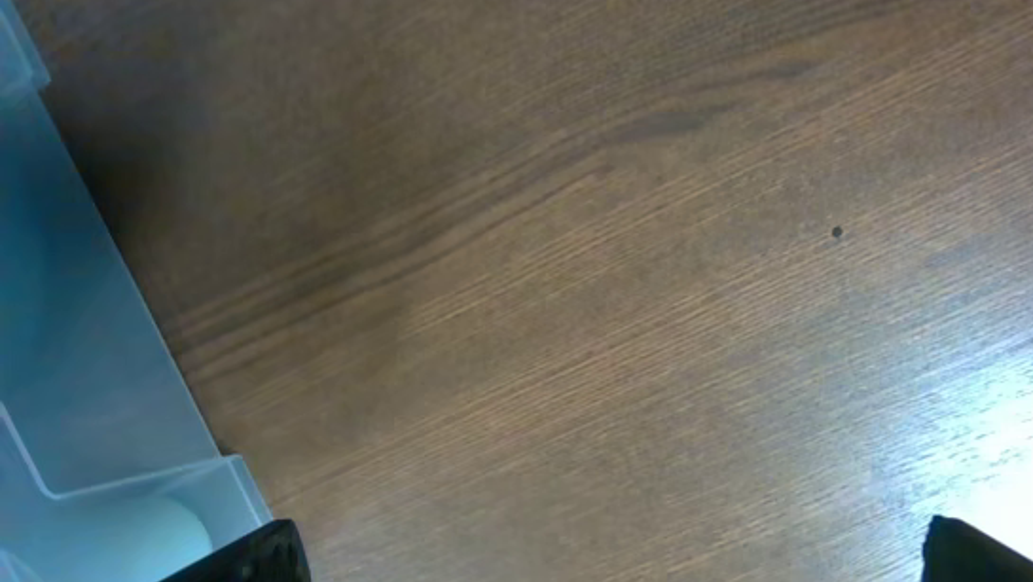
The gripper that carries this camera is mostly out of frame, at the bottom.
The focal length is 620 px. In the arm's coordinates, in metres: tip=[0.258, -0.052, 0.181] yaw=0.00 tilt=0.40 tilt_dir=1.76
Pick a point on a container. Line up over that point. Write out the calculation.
Container: at (127, 499)
Spot straight below the gripper: (636, 390)
Error right in the image ≈ -0.215 m
Error up in the image ≈ -0.045 m
Image right, in the arm's axes = (cos(yaw), sin(yaw)) = (cos(0.00), sin(0.00)) = (1.000, 0.000)
Image up, in the arm's axes = (-sin(yaw), cos(yaw)) = (0.000, 1.000)
Move = error right * image right + error up * image up = -0.215 * (1.000, 0.000) + (-0.045) * (0.000, 1.000) = (-0.215, -0.045) m
Target = tip + move = (0.258, -0.052) + (-0.215, -0.045) = (0.043, -0.097) m
Length of the move = sqrt((-0.215)^2 + (-0.045)^2) = 0.220 m
Lined up already (within 0.02 m)? 0.220 >= 0.02, so no
